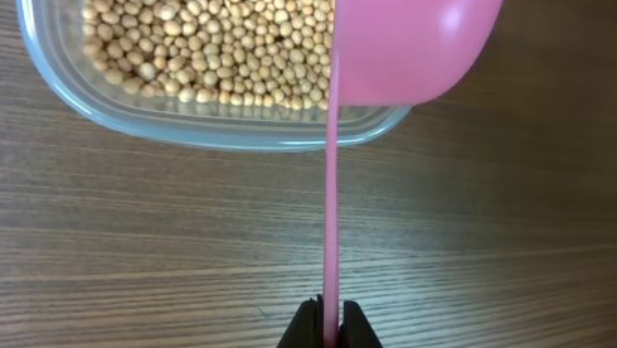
- the camera and the surface at (x=607, y=69) less than 30 inches apart? Return a boolean.
- true
- the camera and the surface at (x=108, y=88) less than 11 inches apart? Return a boolean.
- true
- the camera and the surface at (x=302, y=213) less than 4 inches apart? Return a boolean.
- false
- the camera and the surface at (x=547, y=43) less than 18 inches apart? Return a boolean.
- true
- the camera and the surface at (x=137, y=325) less than 20 inches apart? Return a boolean.
- true
- the camera and the surface at (x=58, y=260) less than 4 inches apart? Return a boolean.
- false
